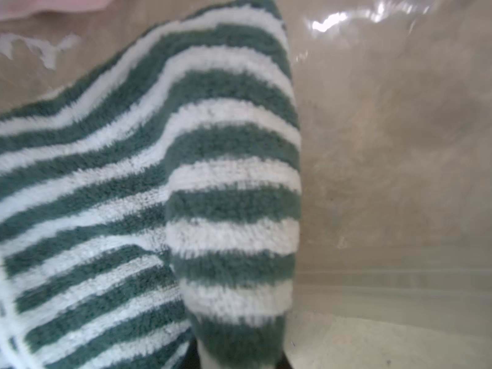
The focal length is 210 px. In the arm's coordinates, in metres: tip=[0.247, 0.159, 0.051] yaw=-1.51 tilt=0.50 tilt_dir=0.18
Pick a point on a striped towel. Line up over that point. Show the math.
Striped towel: pixel (120, 196)
Where the gripper would land: (237, 267)
Gap right in the picture: about -0.055 m
Gap up in the picture: about 0.044 m
Picture right, in the arm's axes = (cos(yaw), sin(yaw)) = (cos(-1.51), sin(-1.51)) = (0.061, -0.998)
Picture up, in the arm's axes = (-sin(yaw), cos(yaw)) = (0.998, 0.061)
Move = gap right * picture right + gap up * picture up = -0.055 * (0.061, -0.998) + 0.044 * (0.998, 0.061) = (0.041, 0.058) m
Goal = tip + move = (0.247, 0.159) + (0.041, 0.058) = (0.288, 0.217) m
Distance to move = sqrt(0.041^2 + 0.058^2) = 0.071 m
Already lined up (within 0.02 m)? 0.071 >= 0.02, so no
